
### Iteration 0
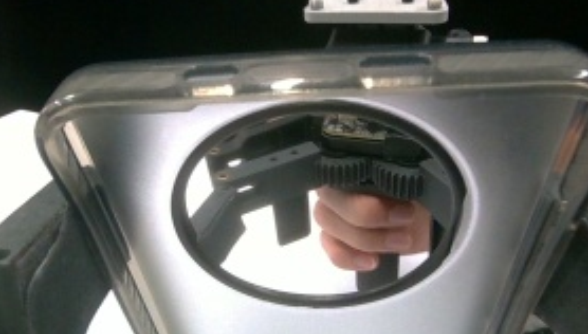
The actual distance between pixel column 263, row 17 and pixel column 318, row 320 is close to 116.6 cm.
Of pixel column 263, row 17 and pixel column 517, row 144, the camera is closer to pixel column 517, row 144.

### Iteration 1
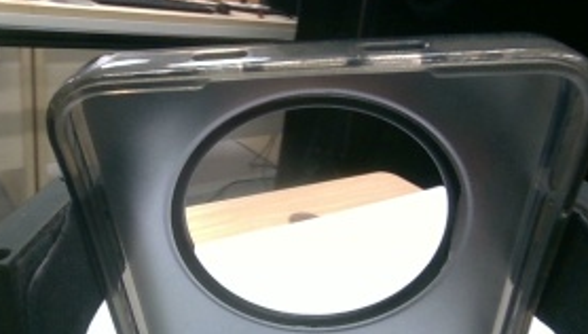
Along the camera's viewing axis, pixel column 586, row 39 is 120.2 cm out.
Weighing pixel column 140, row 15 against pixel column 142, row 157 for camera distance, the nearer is pixel column 142, row 157.
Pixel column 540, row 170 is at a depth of 7.4 cm.

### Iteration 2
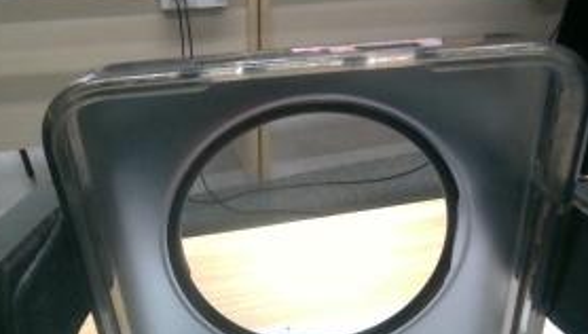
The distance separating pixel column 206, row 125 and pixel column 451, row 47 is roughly 3.9 cm.
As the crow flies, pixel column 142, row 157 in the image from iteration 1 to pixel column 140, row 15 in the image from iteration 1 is 154.6 cm.
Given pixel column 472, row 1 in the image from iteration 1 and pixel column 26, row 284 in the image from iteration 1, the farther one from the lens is pixel column 472, row 1 in the image from iteration 1.
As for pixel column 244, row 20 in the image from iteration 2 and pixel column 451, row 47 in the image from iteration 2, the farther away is pixel column 244, row 20 in the image from iteration 2.
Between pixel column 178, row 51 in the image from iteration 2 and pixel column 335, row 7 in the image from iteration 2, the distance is 47.8 cm.
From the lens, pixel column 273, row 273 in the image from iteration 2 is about 26.1 cm away.
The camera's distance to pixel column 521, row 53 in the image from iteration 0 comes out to 6.3 cm.
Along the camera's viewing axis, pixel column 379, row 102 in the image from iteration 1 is 6.9 cm out.
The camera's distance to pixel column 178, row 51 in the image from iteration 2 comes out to 120.8 cm.
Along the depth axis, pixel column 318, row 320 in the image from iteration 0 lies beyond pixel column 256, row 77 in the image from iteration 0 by 2.4 cm.
